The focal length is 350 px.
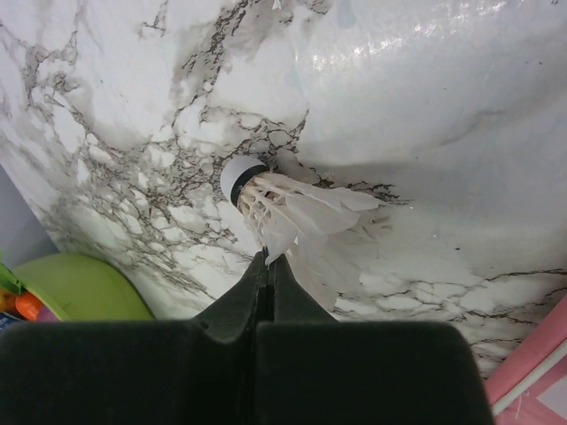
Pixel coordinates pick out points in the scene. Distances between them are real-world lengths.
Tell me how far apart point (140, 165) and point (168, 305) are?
175mm

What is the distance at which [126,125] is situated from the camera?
0.244m

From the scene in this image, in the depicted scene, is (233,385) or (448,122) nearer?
(233,385)

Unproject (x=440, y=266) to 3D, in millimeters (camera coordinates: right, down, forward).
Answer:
(69, 23, 154)

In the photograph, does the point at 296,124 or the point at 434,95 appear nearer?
the point at 434,95

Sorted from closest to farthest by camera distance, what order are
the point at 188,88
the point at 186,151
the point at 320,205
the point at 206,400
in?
the point at 206,400
the point at 320,205
the point at 188,88
the point at 186,151

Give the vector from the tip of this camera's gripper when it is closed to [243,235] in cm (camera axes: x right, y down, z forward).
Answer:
(-2.2, -0.6, 8.0)

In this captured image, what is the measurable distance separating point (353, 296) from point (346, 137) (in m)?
0.093

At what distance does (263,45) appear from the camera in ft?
0.491

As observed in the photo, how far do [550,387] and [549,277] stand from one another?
40mm

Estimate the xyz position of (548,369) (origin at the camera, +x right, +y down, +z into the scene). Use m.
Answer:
(0.095, 0.056, 0.124)

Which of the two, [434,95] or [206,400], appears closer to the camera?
[206,400]

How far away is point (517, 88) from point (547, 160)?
0.026 metres

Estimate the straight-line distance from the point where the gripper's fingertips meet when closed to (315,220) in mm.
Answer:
26

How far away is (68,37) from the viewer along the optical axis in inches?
9.08

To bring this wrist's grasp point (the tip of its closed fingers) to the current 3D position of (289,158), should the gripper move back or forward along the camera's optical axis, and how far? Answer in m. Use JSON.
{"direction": "forward", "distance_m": 0.024}

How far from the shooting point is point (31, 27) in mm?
252

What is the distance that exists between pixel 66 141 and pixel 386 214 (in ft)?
0.981

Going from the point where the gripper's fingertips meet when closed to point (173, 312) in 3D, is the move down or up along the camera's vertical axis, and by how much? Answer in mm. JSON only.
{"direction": "down", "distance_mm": 87}

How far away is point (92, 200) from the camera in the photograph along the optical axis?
34.8 centimetres

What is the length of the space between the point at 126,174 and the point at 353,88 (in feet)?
0.698

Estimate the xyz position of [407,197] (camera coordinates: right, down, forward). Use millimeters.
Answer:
(52, -7, 147)

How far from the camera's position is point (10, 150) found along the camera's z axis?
423 millimetres

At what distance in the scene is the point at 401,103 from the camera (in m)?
0.129

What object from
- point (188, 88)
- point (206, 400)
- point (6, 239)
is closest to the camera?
point (206, 400)

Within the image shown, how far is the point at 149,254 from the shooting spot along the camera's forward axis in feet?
1.094

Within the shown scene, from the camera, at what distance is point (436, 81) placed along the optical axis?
0.118 m
